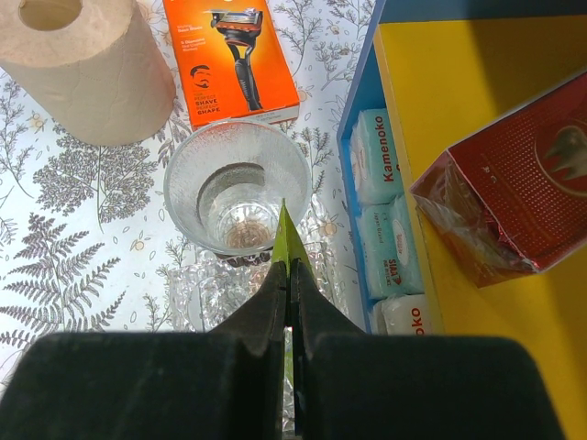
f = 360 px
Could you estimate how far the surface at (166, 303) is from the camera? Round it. Around 0.29 m
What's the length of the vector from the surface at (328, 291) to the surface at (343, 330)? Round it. Around 0.22 m
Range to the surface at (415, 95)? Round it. Around 0.19 m
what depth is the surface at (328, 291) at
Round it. Around 0.30 m
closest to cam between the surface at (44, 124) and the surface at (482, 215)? The surface at (482, 215)
